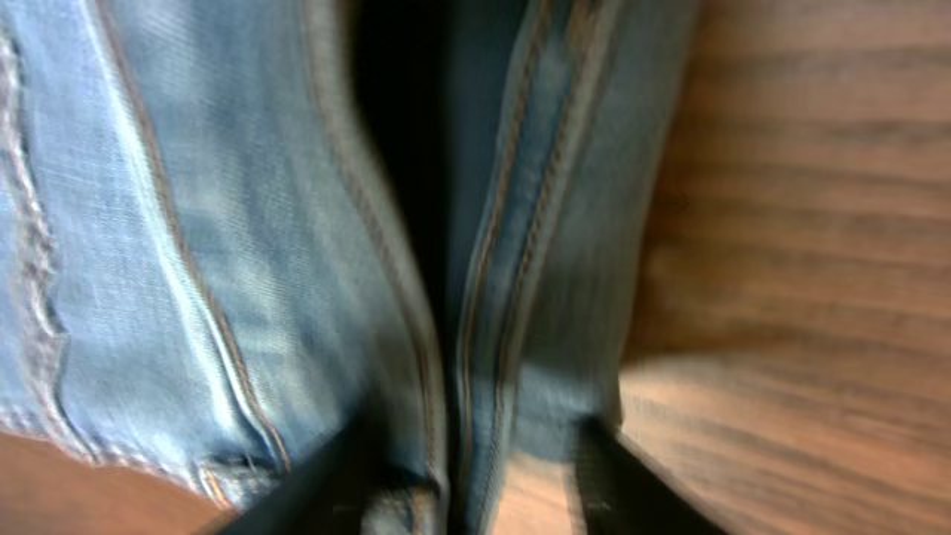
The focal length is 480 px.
Measured along the approach axis, the fingertips are short of the jeans @ [219, 306] by 0.038 meters.
Seen from the wrist camera, the jeans @ [219, 306] is offset from the fingertips by 0.066 meters to the left.
